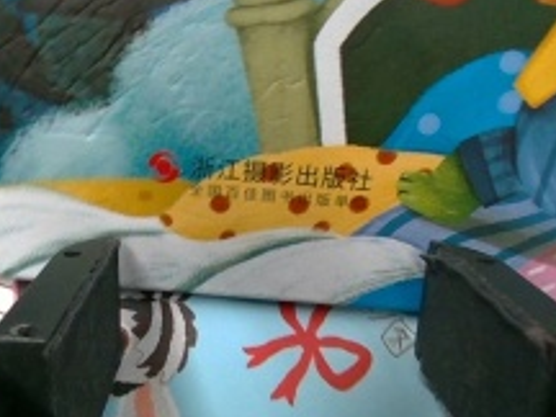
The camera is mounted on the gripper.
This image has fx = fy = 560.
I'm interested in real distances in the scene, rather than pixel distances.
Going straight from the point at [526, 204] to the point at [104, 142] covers 0.068 m.
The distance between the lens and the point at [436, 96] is 0.087 m.
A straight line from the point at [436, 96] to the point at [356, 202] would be 0.020 m long.
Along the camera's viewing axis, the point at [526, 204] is 0.091 m out.
